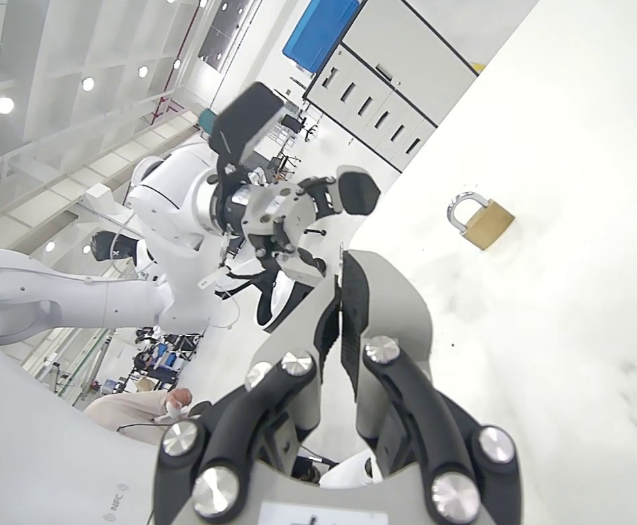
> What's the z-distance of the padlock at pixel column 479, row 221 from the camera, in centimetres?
31.1 centimetres
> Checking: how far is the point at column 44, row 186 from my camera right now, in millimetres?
4276 millimetres
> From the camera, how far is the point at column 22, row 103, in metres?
3.383 metres
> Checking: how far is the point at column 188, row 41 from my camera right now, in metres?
5.423 metres
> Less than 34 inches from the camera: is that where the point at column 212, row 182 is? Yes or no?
yes
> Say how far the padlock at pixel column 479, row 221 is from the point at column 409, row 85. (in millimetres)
2120 millimetres
